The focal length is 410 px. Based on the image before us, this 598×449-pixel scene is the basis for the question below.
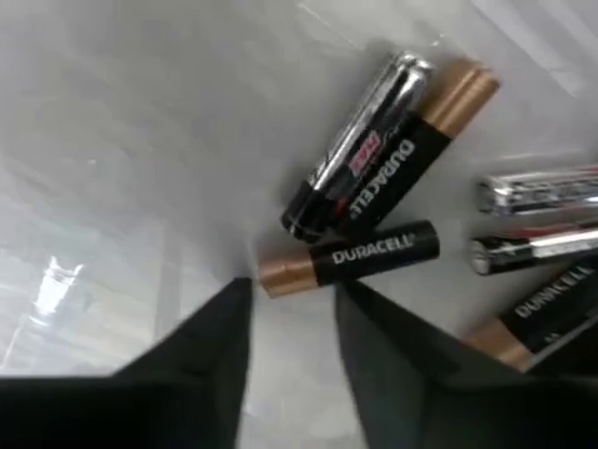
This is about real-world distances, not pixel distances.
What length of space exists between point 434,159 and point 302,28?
0.040 meters

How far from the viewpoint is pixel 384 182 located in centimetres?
9.3

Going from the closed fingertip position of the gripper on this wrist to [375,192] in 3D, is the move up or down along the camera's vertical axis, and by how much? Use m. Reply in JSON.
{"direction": "up", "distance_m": 0.025}

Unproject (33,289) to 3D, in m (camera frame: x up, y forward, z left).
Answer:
(-0.017, 0.097, 0.068)

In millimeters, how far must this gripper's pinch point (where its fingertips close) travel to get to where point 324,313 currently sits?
15

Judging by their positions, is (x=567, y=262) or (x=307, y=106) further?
(x=567, y=262)

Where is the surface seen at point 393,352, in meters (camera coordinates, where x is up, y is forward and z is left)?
(-0.023, 0.075, -0.017)

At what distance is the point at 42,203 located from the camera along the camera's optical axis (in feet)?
0.281

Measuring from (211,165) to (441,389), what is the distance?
0.204 ft

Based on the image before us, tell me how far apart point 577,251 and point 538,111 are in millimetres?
41

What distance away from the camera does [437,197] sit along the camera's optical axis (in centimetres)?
10.7

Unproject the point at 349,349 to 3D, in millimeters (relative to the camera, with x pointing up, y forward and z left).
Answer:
(-30, 98, -12)

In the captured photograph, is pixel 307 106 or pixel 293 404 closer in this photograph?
pixel 307 106

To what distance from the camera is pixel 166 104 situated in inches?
3.17

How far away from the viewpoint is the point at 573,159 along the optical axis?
110mm

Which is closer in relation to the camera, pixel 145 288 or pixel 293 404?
pixel 145 288

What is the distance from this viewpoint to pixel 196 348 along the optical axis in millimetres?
63

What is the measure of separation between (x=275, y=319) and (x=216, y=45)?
0.246ft

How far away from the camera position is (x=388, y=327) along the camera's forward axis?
77 mm

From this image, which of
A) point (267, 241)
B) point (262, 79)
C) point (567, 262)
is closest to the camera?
point (262, 79)

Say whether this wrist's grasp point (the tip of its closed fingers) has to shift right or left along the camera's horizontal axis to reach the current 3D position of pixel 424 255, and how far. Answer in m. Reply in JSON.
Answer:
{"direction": "right", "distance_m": 0.032}

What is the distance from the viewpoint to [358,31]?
83mm

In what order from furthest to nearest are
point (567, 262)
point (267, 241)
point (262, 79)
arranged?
1. point (567, 262)
2. point (267, 241)
3. point (262, 79)

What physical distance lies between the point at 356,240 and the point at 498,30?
2.13 inches

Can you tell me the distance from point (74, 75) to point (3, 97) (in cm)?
1.5

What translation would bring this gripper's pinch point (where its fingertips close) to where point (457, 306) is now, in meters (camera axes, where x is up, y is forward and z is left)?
(-0.007, 0.019, -0.049)

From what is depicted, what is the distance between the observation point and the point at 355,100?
0.089 m
